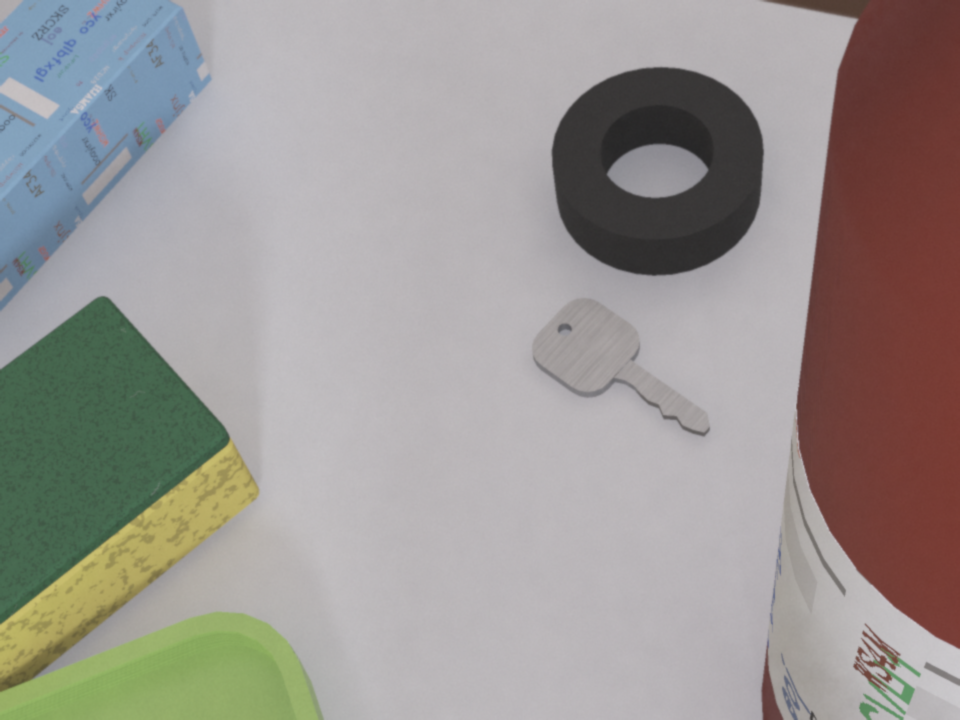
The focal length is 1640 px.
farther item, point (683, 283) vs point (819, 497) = point (683, 283)
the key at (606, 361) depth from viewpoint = 45 cm
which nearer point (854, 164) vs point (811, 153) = point (854, 164)
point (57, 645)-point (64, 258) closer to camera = point (57, 645)
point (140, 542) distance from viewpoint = 42 cm
